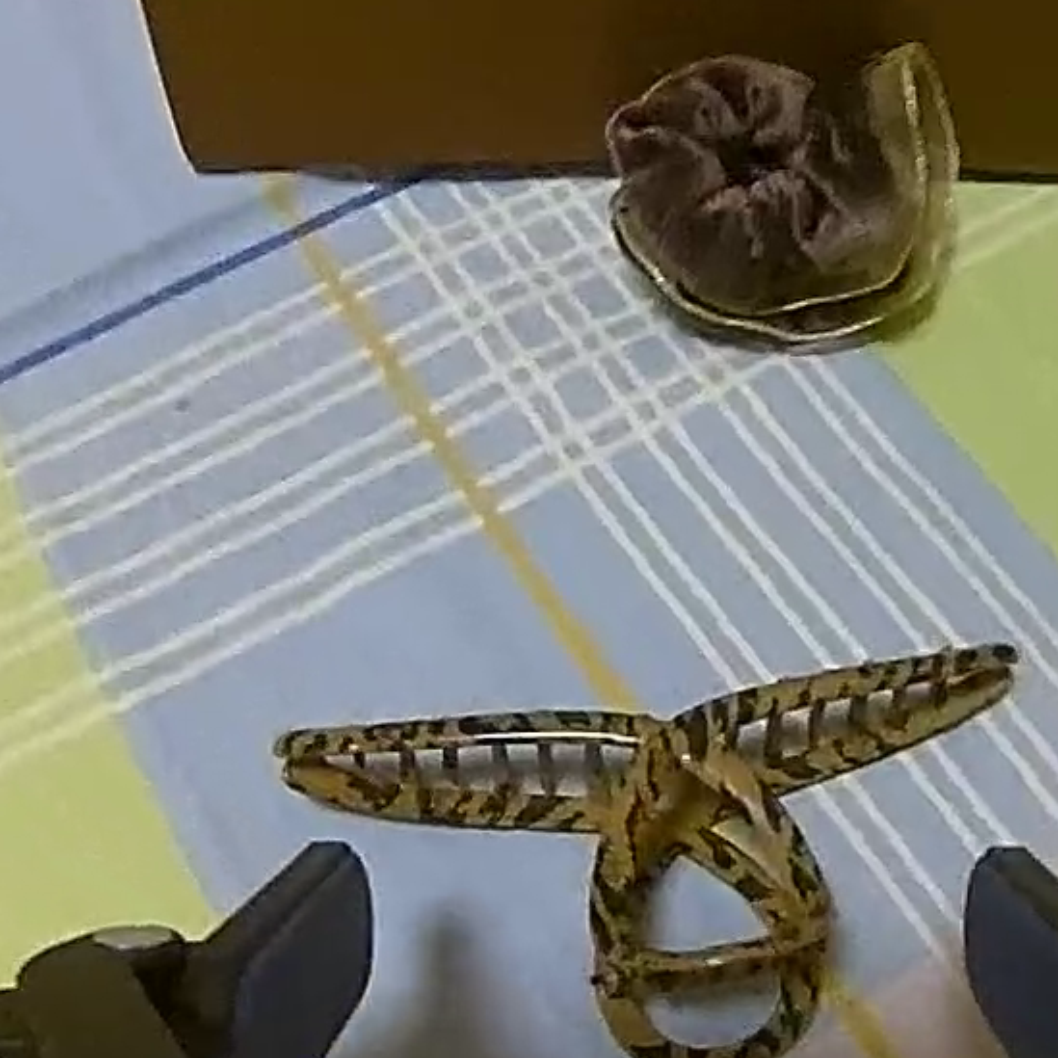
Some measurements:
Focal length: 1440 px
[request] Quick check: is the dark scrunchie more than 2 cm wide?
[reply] Yes
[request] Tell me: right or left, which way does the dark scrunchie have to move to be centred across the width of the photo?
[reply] left
